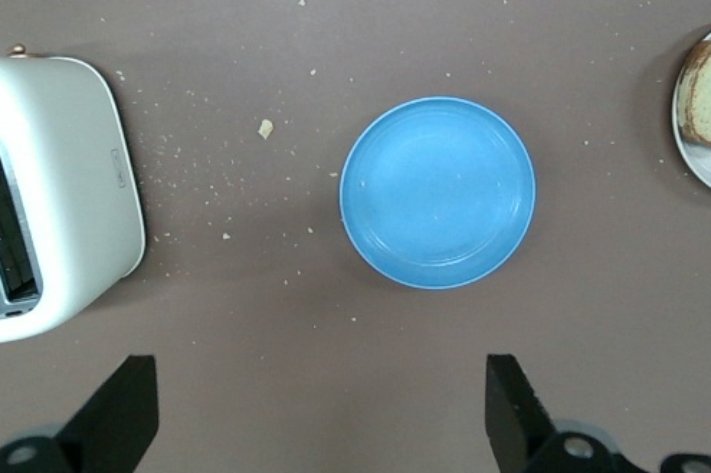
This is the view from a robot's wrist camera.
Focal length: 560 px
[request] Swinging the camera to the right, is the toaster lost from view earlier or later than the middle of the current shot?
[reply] earlier
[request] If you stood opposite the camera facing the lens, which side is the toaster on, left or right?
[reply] right
